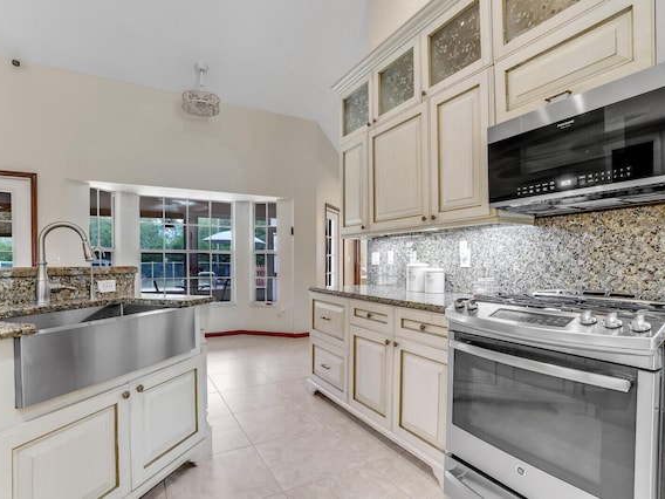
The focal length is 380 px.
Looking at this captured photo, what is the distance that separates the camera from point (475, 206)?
2065 millimetres

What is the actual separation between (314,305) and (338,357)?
537mm

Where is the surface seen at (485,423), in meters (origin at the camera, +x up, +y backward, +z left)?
(-0.74, -1.58, -0.65)

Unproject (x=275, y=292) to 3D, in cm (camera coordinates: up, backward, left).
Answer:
(-63, -554, 83)

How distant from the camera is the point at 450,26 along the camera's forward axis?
228 centimetres

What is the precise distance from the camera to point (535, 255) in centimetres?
210

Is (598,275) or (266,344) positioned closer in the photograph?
(598,275)

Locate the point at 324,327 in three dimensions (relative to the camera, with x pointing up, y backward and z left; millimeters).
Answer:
(-613, -2971, 58)

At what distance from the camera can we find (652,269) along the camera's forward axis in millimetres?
1629

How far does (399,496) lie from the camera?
1.83 m

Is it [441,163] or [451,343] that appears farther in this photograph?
[441,163]

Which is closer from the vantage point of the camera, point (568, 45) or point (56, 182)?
point (568, 45)

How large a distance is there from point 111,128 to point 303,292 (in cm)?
308

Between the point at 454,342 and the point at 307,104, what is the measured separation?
441 centimetres

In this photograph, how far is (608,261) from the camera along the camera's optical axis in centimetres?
178

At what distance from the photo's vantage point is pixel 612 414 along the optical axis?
3.87 feet

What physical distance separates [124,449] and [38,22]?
4.18m

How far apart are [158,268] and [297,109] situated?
293cm

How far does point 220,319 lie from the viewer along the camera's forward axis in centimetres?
546

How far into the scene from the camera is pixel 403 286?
3.05m

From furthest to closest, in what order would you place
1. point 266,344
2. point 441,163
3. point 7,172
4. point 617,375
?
point 266,344
point 7,172
point 441,163
point 617,375

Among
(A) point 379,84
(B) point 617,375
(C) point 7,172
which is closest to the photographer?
(B) point 617,375

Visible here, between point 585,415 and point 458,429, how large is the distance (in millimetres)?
597
